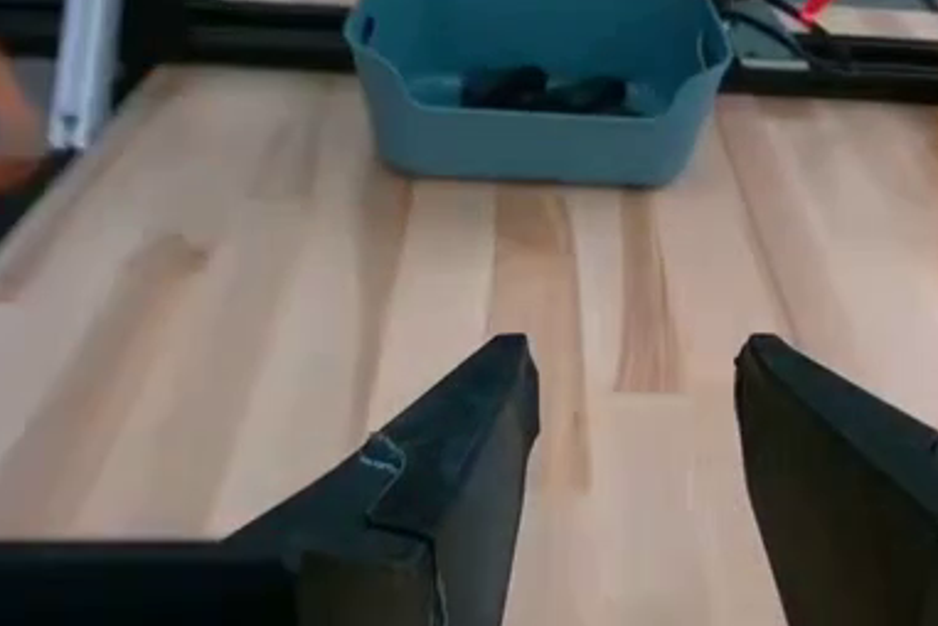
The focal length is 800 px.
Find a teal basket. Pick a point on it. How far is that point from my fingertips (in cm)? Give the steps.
Where the fingertips would meet: at (651, 374), depth ≈ 10.9 cm
Teal basket: at (454, 18), depth ≈ 51.6 cm
Ahead = object depth − fingertip depth = 51.6 − 10.9 = 40.7 cm
Right of the fingertips ≈ -8.7 cm
Down from the fingertips ≈ -15.9 cm
Distance = √(ahead² + right² + down²) = √(40.7² + (-8.7)² + (-15.9)²) = 44.6 cm
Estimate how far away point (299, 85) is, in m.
0.531
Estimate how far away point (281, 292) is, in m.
0.367
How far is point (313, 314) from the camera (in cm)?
35.6
